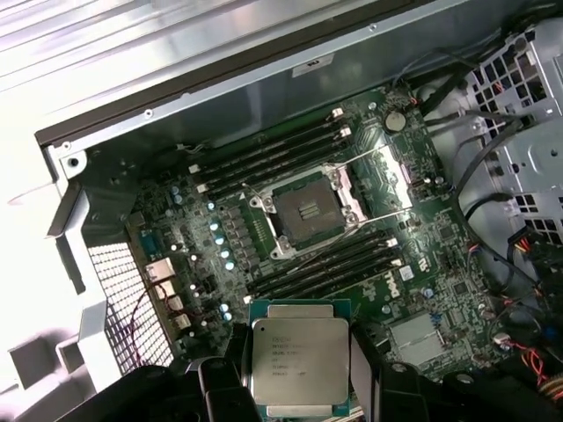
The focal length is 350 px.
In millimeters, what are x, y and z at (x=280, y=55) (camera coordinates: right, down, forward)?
(0, -92, 197)

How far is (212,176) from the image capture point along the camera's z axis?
34.1cm

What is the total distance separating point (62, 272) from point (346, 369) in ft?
0.576

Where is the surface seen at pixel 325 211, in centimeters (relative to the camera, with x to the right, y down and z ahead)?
(4.5, -0.6, 34.4)

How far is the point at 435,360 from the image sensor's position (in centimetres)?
34.9

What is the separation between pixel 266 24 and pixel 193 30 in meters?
0.078

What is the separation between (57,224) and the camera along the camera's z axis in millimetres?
202

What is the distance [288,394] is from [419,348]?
0.244 meters

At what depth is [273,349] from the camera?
145 mm

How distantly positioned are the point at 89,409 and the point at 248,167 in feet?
0.911

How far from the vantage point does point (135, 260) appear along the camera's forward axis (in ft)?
1.010

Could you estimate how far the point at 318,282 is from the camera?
1.126 ft

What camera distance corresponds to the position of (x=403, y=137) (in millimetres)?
350

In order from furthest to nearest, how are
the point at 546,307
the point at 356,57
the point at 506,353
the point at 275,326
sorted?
the point at 506,353 → the point at 546,307 → the point at 356,57 → the point at 275,326

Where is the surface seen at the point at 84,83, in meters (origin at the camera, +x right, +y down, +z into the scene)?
(-0.206, -0.142, 0.364)

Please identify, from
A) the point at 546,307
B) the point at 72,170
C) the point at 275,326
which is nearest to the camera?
the point at 275,326

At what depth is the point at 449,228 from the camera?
35.0cm

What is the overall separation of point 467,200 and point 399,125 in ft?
0.359

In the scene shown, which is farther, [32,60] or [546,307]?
[32,60]

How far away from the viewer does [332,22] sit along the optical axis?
0.197 m

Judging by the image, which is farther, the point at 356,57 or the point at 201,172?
the point at 201,172

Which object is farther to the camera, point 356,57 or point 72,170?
point 356,57

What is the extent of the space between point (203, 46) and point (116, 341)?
302mm
